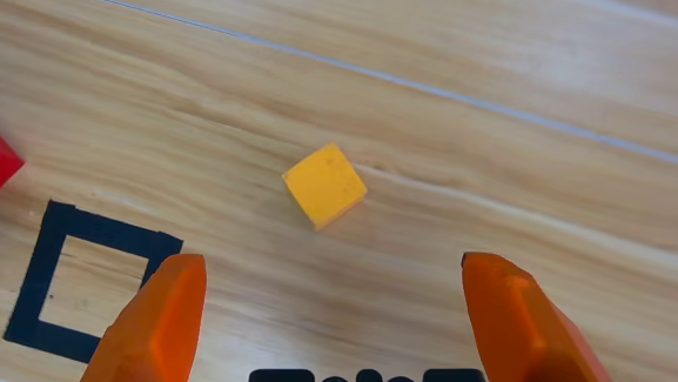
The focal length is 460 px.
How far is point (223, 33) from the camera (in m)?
0.334
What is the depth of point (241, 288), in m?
0.320
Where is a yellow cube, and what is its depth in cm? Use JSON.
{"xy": [324, 185], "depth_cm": 28.6}
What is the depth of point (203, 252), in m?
0.322
